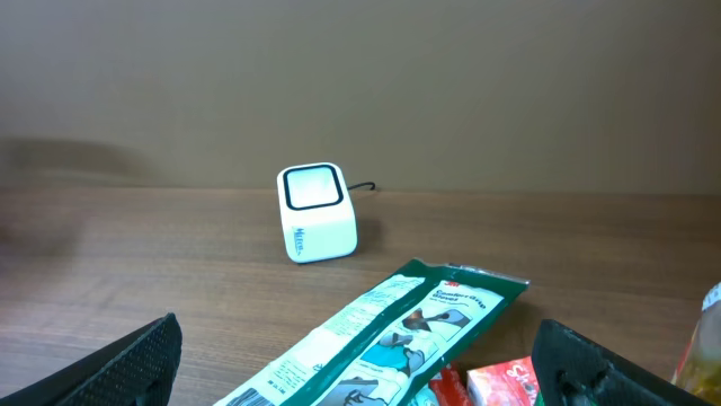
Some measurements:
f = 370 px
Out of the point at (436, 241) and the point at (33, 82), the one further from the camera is the point at (33, 82).
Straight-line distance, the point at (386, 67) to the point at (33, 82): 66.8 cm.
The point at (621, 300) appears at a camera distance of 36.2 cm.
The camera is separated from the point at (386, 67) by 55.6 cm.
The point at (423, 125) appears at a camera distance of 58.7 cm.
